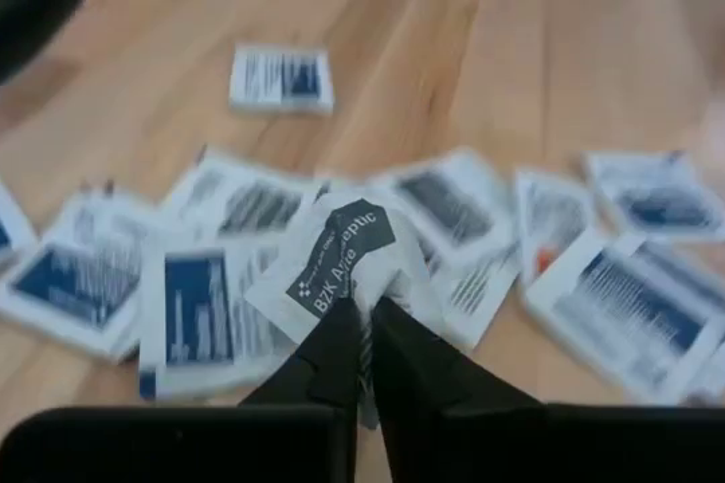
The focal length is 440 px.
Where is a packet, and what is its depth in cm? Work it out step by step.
Pixel: (282, 75)
Endpoints: (231, 76), (331, 80)
Span in the image = sqrt((331 - 231)**2 + (80 - 76)**2) = 100 px
Real span ~ 4.8 cm
Depth = focal length * real span / span in the image = 440 * 4.8 / 100 = 21.1 cm
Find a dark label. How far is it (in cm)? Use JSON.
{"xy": [314, 294], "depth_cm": 12.7}
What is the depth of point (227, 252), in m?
0.142
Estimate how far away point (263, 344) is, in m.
0.123
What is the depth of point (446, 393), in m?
0.061
